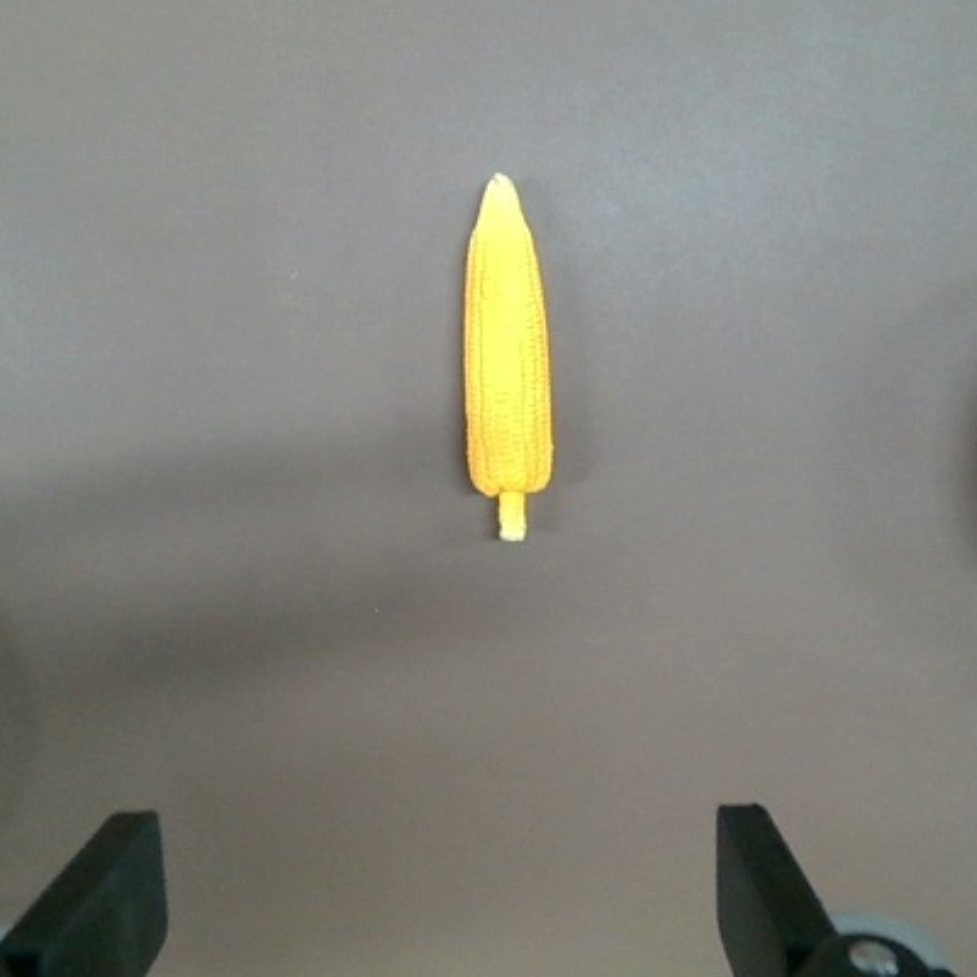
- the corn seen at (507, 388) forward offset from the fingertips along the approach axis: 37.2 centimetres
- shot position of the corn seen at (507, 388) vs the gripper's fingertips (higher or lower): higher
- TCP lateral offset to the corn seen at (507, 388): 1.6 centimetres to the right
